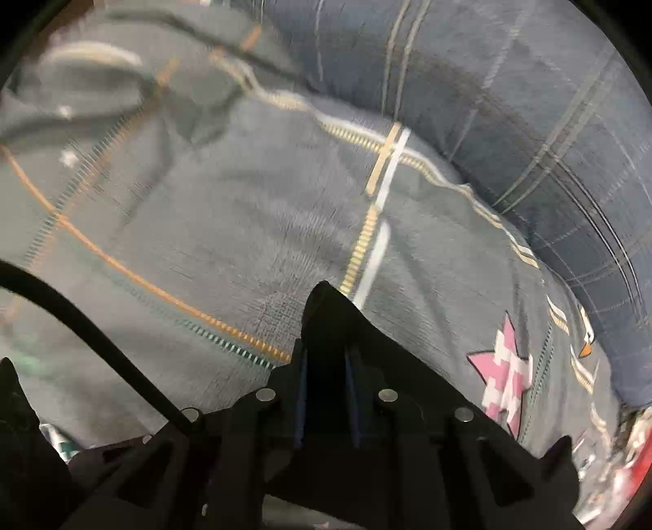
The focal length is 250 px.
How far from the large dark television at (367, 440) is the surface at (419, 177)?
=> not in frame
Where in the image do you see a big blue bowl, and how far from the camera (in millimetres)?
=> not in view
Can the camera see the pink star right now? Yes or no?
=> yes
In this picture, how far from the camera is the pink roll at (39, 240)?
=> no pink roll in this image
